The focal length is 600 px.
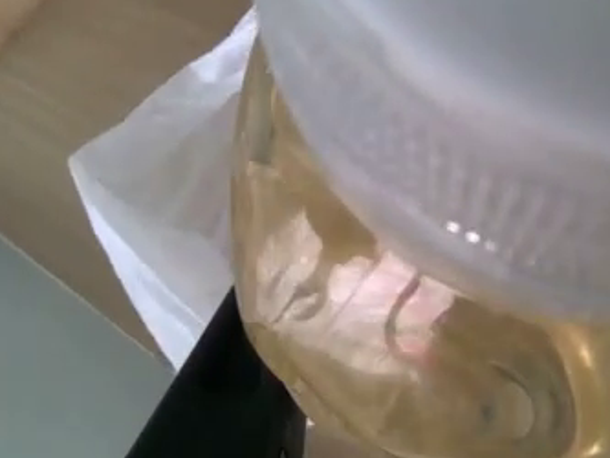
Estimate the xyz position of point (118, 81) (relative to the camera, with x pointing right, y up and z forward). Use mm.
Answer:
(-178, 145, 635)

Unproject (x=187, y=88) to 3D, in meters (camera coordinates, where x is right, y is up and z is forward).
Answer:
(-0.079, 0.098, 0.444)

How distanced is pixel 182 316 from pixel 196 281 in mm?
57

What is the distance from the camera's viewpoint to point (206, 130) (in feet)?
1.476

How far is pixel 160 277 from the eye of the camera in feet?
1.250

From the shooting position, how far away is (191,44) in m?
0.619

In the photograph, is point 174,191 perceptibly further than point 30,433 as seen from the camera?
No

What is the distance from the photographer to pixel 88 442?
1.360m

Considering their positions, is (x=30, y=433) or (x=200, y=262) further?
(x=30, y=433)

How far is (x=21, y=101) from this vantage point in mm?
684

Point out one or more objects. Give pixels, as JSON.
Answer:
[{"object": "bottle", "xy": [526, 370]}]

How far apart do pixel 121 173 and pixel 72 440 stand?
1132 millimetres

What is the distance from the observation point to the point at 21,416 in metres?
1.462

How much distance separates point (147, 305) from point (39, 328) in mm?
1335

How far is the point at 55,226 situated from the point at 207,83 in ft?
0.698

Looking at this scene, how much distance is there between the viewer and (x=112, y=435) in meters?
1.334

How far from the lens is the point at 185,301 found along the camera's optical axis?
372 millimetres
